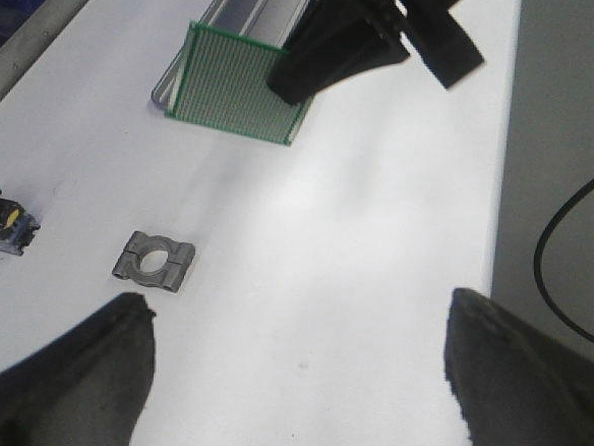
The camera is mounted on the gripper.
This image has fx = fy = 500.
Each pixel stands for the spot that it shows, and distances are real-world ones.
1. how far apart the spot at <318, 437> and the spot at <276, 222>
162 mm
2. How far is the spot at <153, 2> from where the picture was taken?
581 mm
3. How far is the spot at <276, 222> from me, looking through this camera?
401 mm
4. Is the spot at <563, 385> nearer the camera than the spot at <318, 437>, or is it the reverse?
The spot at <563, 385>
